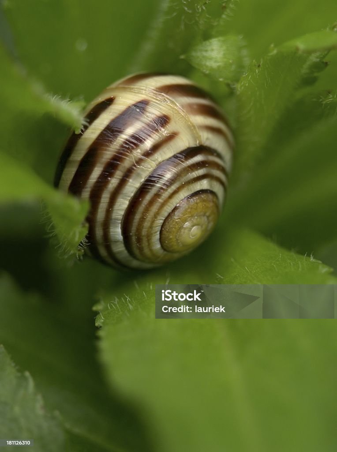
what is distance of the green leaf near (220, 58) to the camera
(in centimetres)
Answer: 8.1 centimetres
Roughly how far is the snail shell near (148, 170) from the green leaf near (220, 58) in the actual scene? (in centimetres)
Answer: 1.4 centimetres
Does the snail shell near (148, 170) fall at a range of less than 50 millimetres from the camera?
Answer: nope
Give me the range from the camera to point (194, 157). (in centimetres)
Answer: 8.1 centimetres
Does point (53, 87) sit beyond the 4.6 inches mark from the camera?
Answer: nope
